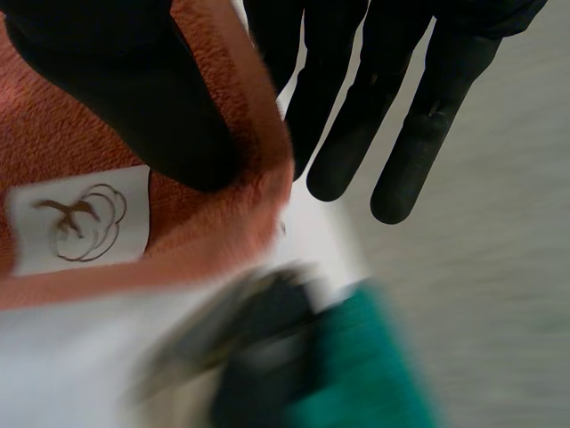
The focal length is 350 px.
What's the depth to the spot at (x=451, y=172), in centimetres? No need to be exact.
about 55 centimetres
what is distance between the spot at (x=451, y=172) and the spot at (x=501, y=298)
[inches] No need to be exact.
about 9 inches
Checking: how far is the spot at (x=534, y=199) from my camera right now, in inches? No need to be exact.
about 20 inches
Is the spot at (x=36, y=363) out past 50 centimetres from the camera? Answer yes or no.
no
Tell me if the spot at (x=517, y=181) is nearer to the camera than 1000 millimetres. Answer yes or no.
yes
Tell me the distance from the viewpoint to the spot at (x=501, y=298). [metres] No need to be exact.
about 0.56 metres
